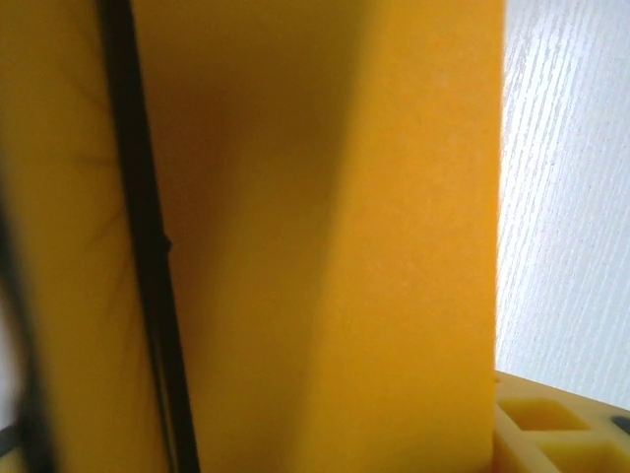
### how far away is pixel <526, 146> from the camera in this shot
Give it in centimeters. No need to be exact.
Roughly 14 cm from the viewpoint.

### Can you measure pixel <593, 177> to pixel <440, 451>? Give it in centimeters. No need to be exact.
About 12 cm.

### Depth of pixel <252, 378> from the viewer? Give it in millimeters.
Its depth is about 62 mm.

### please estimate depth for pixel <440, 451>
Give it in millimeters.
66 mm.

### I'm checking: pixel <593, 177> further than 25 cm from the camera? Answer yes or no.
no

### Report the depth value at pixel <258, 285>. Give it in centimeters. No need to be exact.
Close to 6 cm.

